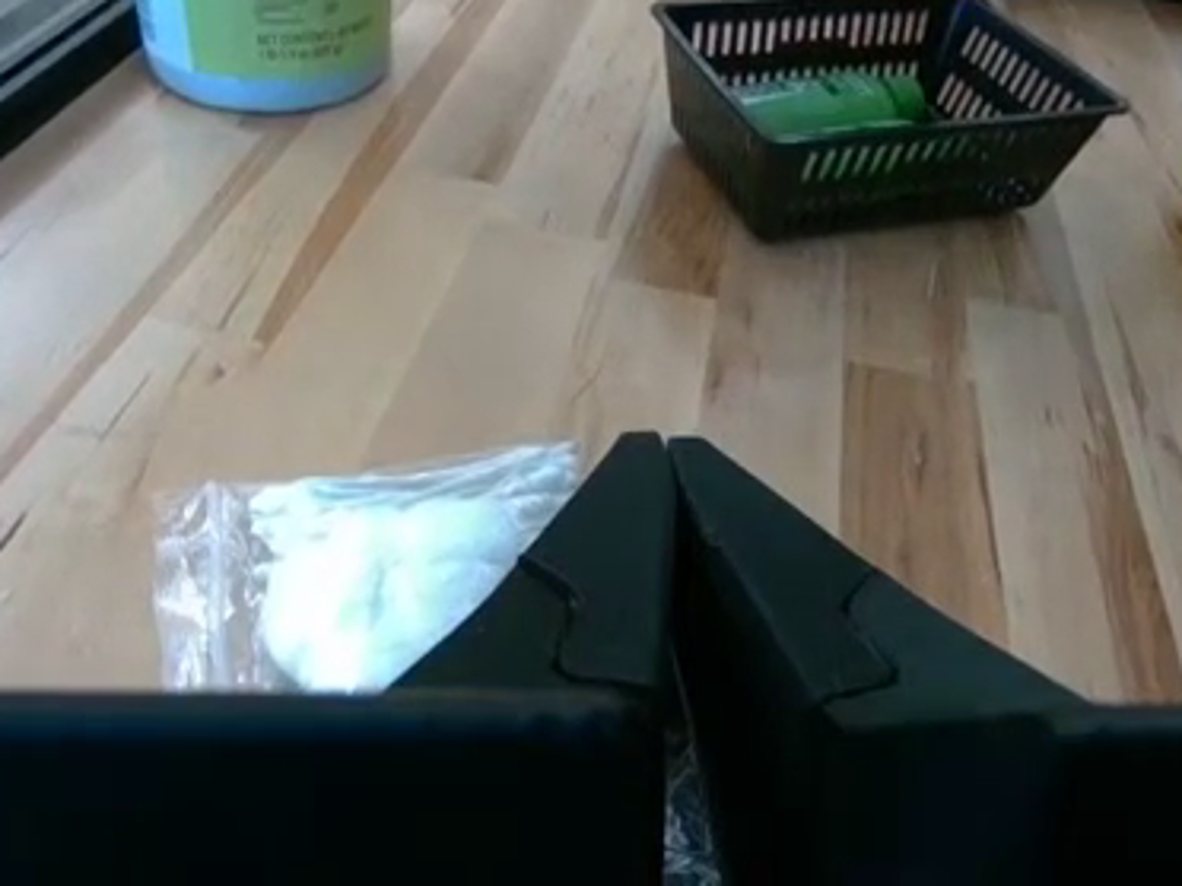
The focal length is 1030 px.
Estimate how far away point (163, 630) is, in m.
0.245
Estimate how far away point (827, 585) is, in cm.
7.1
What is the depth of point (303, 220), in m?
0.377
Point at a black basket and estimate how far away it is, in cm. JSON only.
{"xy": [967, 166], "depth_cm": 38.8}
